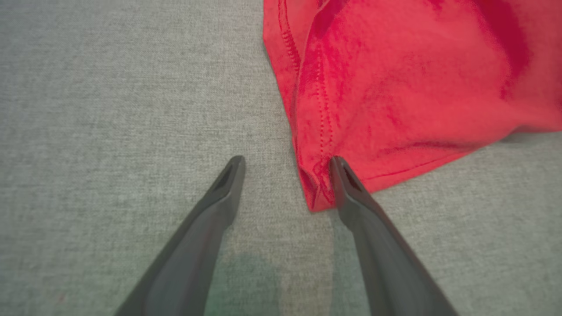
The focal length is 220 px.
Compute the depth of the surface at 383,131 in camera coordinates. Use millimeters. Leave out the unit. 102
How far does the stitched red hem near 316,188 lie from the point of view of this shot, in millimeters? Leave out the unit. 94
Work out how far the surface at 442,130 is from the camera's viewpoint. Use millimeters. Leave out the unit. 104
